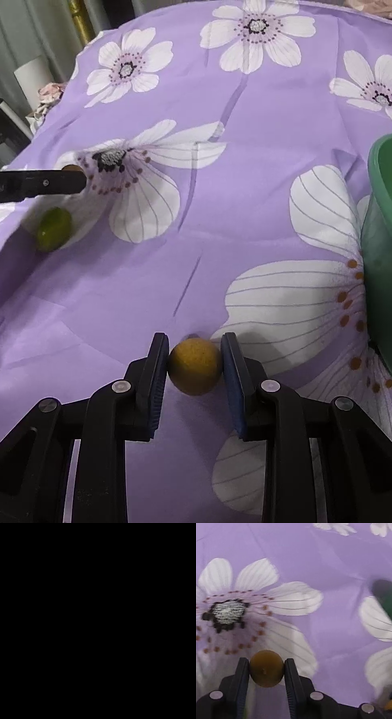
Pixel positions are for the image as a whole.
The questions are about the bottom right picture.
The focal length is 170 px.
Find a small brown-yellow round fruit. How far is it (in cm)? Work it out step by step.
Location: (266, 667)
Edges: (267, 649), (267, 687)
Size in the image = 687 - 649 = 38 px
True size ~ 2.6 cm
Distance from the camera = focal length * true size / size in the image = 170 * 2.6 / 38 = 11.6 cm
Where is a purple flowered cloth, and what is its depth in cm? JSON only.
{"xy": [240, 545], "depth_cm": 29.3}
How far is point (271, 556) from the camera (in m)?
0.29
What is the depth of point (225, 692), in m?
0.08
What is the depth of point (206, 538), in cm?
29.4
